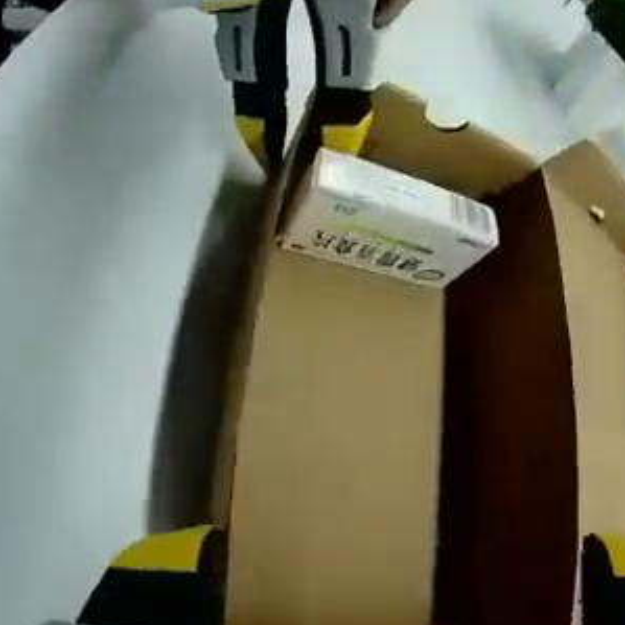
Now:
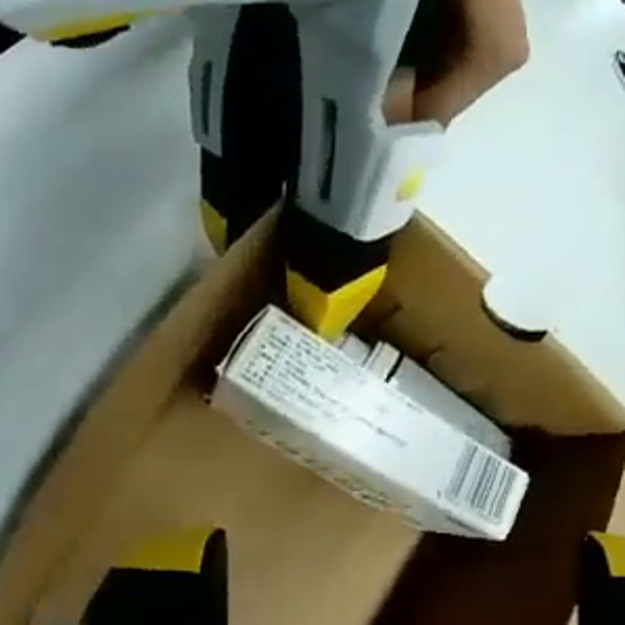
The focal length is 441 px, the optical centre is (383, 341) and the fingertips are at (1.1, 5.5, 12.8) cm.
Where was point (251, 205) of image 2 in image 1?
[275, 108]
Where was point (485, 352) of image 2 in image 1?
[436, 149]
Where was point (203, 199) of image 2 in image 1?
[238, 116]
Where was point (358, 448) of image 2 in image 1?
[395, 202]
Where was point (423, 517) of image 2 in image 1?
[443, 260]
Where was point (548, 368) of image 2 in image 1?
[477, 147]
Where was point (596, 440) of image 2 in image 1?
[522, 183]
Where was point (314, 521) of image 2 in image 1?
[374, 300]
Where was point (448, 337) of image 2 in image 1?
[412, 148]
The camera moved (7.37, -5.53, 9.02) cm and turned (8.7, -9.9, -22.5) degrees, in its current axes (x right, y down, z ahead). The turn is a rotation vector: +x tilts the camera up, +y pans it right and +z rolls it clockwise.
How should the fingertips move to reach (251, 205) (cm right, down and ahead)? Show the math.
In image 1: (275, 108)
Lens distortion: significant, but it mostly cancels in the depth
With the camera's turn undone = (275, 108) rotated by (-8.7, 9.9, 22.5) degrees = (433, 181)
Disparity in x = 433 - 251 = 182 px
Pixels from centre = 433 - 383 = 50 px
Depth = (focal length * move right - pixels from centre * move ahead) / disparity = (441 * 7.37 - 50 * 9.02) / 182 = (3250.17 - 451) / 182 = 2799.17 / 182 = 15.4 cm
Right of the camera: about -4.9 cm
Down from the camera: about -5.1 cm
Offset = (right, down, depth) - fingertips = (-4.9, -5.1, 15.4) - (1.1, 5.5, 12.8) = (-6.0, -10.6, 2.6) cm
Between the fingers? no
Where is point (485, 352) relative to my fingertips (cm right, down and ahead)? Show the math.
In image 1: (436, 149)
Lens distortion: too large to triangulate
Depth: about 16.7 cm
Right of the camera = (x - centre x) * depth / focal length = (485 - 383) * 16.7 / 441 = 3.9 cm
Down from the camera = (y - centre y) * depth / focal length = (352 - 341) * 16.7 / 441 = 0.4 cm
Offset = (right, down, depth) - fingertips = (3.9, 0.4, 16.7) - (1.1, 5.5, 12.8) = (2.8, -5.1, 3.9) cm
Between the fingers? no
